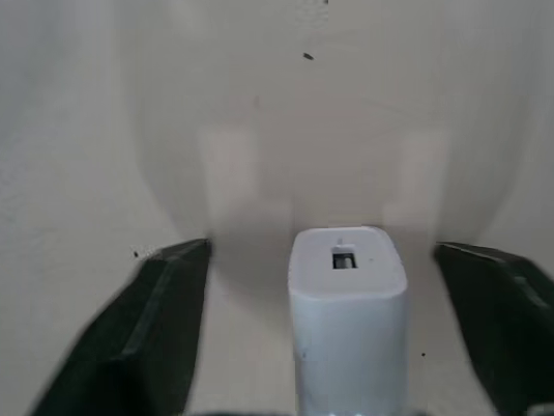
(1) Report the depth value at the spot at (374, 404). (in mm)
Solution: 77 millimetres
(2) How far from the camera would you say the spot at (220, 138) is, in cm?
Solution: 10.1 centimetres
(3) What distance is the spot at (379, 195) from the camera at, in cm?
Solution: 10.3 centimetres
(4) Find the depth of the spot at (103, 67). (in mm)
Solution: 100 millimetres
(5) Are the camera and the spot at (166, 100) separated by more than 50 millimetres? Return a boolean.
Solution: True
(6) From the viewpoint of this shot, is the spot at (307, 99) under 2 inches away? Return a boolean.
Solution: False
